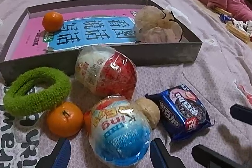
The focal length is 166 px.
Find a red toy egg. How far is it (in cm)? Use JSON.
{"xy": [106, 74], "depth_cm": 15.7}
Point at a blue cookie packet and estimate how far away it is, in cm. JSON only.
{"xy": [183, 114], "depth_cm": 15.9}
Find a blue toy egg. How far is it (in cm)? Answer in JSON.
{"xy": [121, 136], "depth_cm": 11.9}
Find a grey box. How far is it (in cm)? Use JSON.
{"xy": [168, 54], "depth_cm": 23.0}
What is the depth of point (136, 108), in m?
0.139
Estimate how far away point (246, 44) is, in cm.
36.0
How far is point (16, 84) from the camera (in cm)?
17.4
